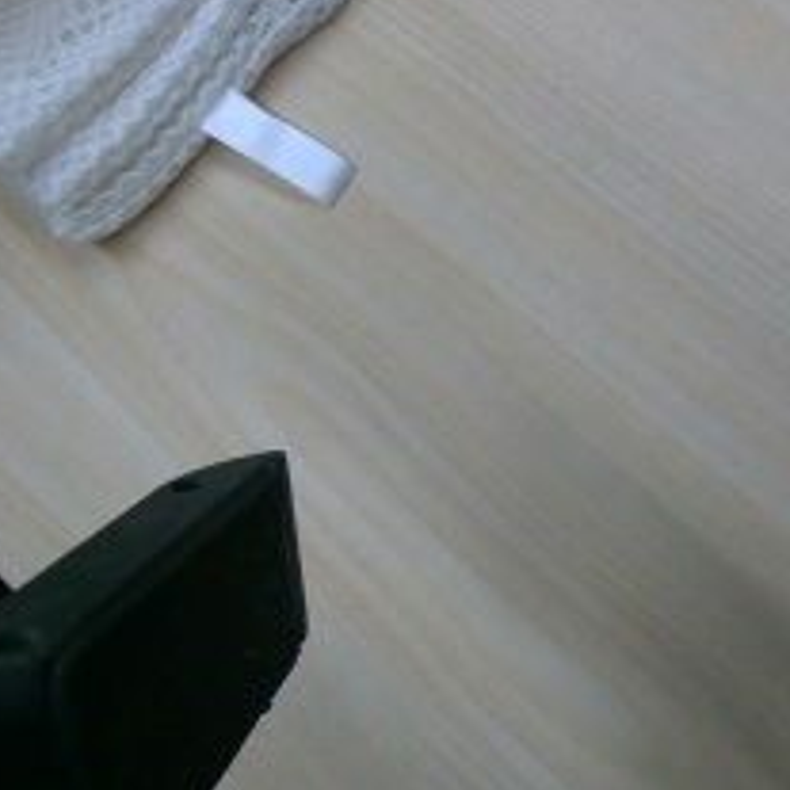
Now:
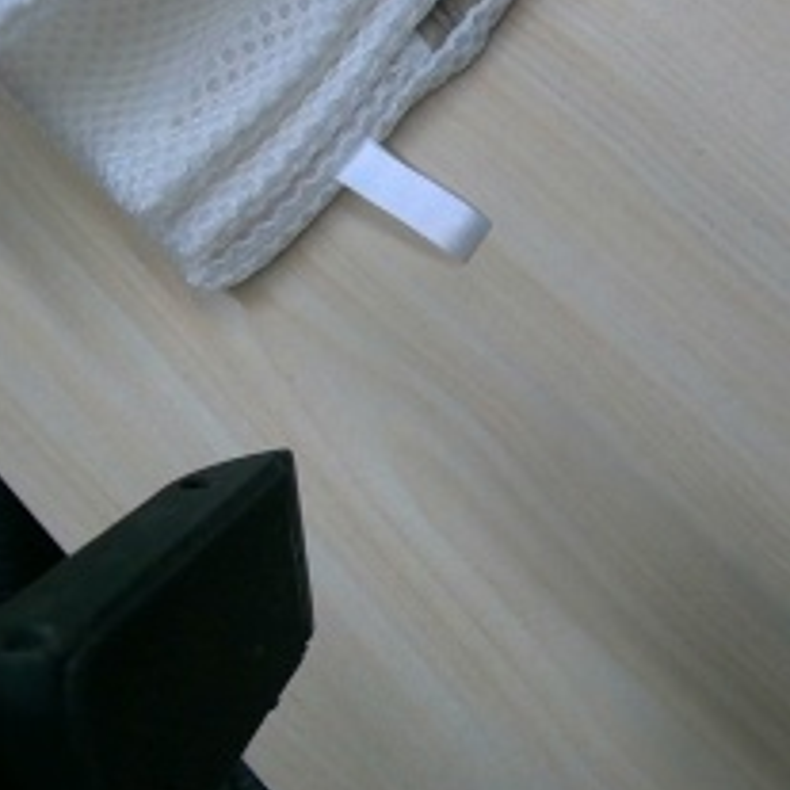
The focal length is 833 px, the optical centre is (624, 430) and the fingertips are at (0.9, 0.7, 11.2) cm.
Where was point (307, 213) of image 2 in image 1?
[173, 164]
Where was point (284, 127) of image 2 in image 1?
[143, 77]
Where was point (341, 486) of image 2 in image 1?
[218, 432]
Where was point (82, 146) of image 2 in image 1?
out of view
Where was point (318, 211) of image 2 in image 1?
[186, 162]
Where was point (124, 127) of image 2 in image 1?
out of view
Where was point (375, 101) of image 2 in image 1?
[235, 50]
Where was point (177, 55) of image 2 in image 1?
[31, 8]
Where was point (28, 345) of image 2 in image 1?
out of view
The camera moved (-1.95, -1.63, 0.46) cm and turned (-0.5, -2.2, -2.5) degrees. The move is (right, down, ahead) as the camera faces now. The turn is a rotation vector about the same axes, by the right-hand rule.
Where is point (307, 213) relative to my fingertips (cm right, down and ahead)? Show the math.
Same point in image 1: (173, 164)
Lens distortion: small
Without the rotation = (173, 164) rotated by (0.5, 2.2, 2.5) degrees = (224, 143)
Disparity in x = 224 − 307 = -83 px
Pixels from centre = 224 − 624 = -400 px
Depth = (focal length × move right − pixels from centre × move ahead) ÷ disparity = (833 × (-1.95) − (-400) × 0.46) ÷ (-83) = (-1624.35 − (-184)) ÷ (-83) = -1440.35 ÷ (-83) = 17.4 cm
Right of the camera = (x − centre x) × depth ÷ focal length = (307 − 624) × 17.4 ÷ 833 = -6.6 cm
Down from the camera = (y − centre y) × depth ÷ focal length = (213 − 430) × 17.4 ÷ 833 = -4.5 cm
From the fingertips = (right, down, depth) − fingertips = (-6.6, -4.5, 17.4) − (0.9, 0.7, 11.2) = (-7.5, -5.2, 6.2) cm
Between the fingers? no
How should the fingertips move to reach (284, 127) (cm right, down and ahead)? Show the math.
Same point in image 1: (143, 77)
Lens distortion: small
Without the rotation = (143, 77) rotated by (0.5, 2.2, 2.5) degrees = (199, 56)
Disparity in x = 199 − 284 = -85 px
Pixels from centre = 199 − 624 = -425 px
Depth = (focal length × move right − pixels from centre × move ahead) ÷ disparity = (833 × (-1.95) − (-425) × 0.46) ÷ (-85) = (-1624.35 − (-195.5)) ÷ (-85) = -1428.85 ÷ (-85) = 16.8 cm
Right of the camera = (x − centre x) × depth ÷ focal length = (284 − 624) × 16.8 ÷ 833 = -6.9 cm
Down from the camera = (y − centre y) × depth ÷ focal length = (127 − 430) × 16.8 ÷ 833 = -6.1 cm
From the fingertips = (right, down, depth) − fingertips = (-6.9, -6.1, 16.8) − (0.9, 0.7, 11.2) = (-7.8, -6.8, 5.6) cm
Between the fingers? no
